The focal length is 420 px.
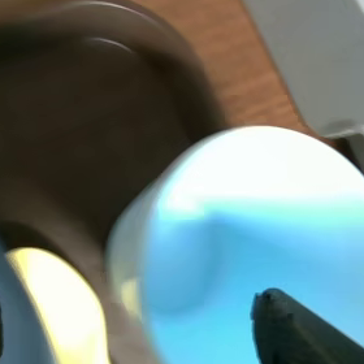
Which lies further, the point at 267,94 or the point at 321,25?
the point at 267,94

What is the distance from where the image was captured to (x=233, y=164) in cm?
12.6

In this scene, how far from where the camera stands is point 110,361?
7.04 inches

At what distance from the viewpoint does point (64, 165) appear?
0.18 meters

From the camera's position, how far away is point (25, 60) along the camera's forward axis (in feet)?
0.59

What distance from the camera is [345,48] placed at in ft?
0.63

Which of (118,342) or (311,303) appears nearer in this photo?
(311,303)

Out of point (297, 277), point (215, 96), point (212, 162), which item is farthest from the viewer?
point (215, 96)

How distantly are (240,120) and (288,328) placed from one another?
0.497 ft

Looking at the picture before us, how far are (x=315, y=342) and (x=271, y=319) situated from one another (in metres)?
0.01

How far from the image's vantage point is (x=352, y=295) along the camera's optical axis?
0.420ft

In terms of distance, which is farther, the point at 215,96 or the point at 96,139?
the point at 215,96

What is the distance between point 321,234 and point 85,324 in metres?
0.10

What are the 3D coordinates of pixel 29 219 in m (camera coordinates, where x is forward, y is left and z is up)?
(0.174, 0.065, -0.016)

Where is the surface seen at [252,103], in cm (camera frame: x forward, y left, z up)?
(22.0, -3.5, 4.0)

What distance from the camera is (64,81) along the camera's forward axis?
186mm

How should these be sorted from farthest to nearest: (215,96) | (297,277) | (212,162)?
(215,96), (297,277), (212,162)

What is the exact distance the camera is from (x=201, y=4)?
0.22 metres

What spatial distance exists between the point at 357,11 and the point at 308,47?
30 mm

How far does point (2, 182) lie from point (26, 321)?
0.07 m

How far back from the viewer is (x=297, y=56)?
215 millimetres

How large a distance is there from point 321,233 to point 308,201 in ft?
0.03

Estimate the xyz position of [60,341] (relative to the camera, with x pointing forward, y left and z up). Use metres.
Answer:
(0.169, 0.050, -0.065)
